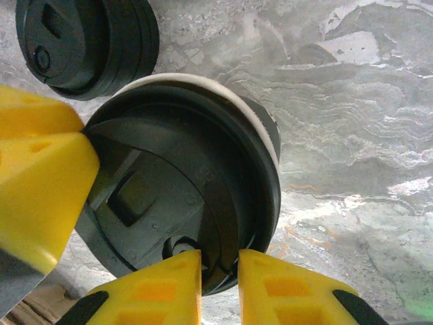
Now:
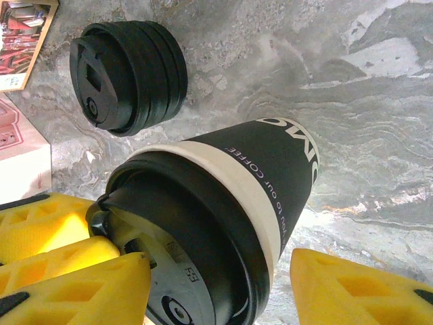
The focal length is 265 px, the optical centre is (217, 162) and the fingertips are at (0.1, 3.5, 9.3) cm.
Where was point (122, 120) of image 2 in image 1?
[82, 79]
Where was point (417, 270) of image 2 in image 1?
[363, 240]
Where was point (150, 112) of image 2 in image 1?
[117, 75]
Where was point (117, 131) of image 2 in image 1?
[68, 94]
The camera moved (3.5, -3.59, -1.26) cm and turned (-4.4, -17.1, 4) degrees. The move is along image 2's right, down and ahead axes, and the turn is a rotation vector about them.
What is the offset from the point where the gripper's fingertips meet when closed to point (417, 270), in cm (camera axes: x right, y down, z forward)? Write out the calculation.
Same point in image 1: (363, 240)
Lens distortion: small
With the camera's turn undone = (363, 240) rotated by (4.4, 17.1, -4) degrees = (492, 219)
Parallax in x = 492 − 417 = 75 px
Pixels from centre = 492 − 217 = 275 px
Depth = (focal length × move right − pixels from centre × move ahead) / parallax = (265 × 3.5 − 275 × (-1.26)) / 75 = (927.5 − (-346.5)) / 75 = 1274 / 75 = 17.0 cm
Right of the camera ≈ 13.0 cm
Down from the camera ≈ 7.0 cm
From the fingertips = (right, down, depth) − fingertips = (13.0, 7.0, 17.0) − (0.1, 3.5, 9.3) = (12.9, 3.5, 7.7) cm
If I closed now, would that point be between the fingertips? no
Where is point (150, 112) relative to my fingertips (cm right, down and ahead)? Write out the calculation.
Same point in image 1: (117, 75)
Lens distortion: small
With the camera's turn undone = (117, 75) rotated by (4.4, 17.1, -4) degrees = (193, 63)
Parallax in y = 63 − 112 = -49 px
Pixels from centre = 63 − 162 = -99 px
Depth = (focal length × move down − pixels from centre × move ahead) / parallax = (265 × (-3.59) − (-99) × (-1.26)) / (-49) = (-951.35 − 124.74) / (-49) = -1076.09 / (-49) = 22.0 cm
Right of the camera = (x − centre x) × depth / focal length = (150 − 217) × 22.0 / 265 = -5.6 cm
Down from the camera = (y − centre y) × depth / focal length = (112 − 162) × 22.0 / 265 = -4.2 cm
From the fingertips = (right, down, depth) − fingertips = (-5.6, -4.2, 22.0) − (0.1, 3.5, 9.3) = (-5.7, -7.7, 12.7) cm
If I closed now, would that point be between the fingertips? no
